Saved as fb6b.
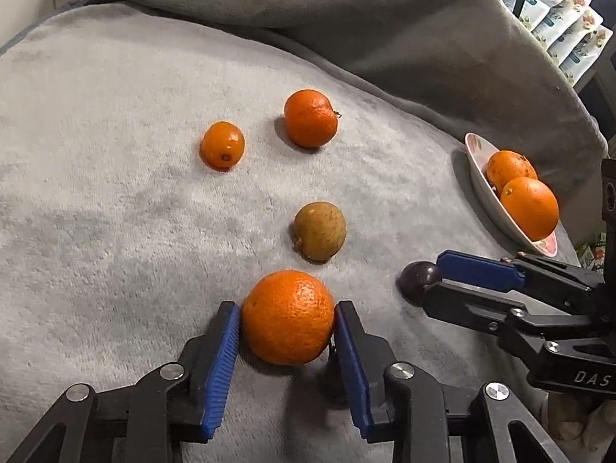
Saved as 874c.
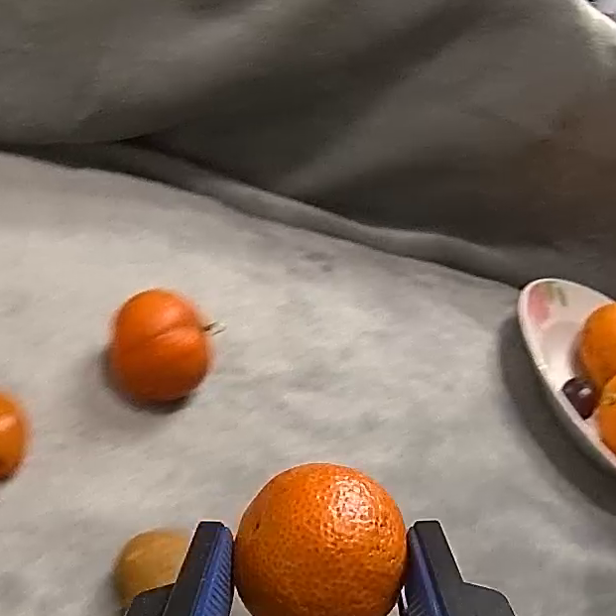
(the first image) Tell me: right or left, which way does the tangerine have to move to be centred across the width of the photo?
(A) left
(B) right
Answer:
(A) left
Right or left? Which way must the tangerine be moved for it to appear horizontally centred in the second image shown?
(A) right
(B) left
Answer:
(A) right
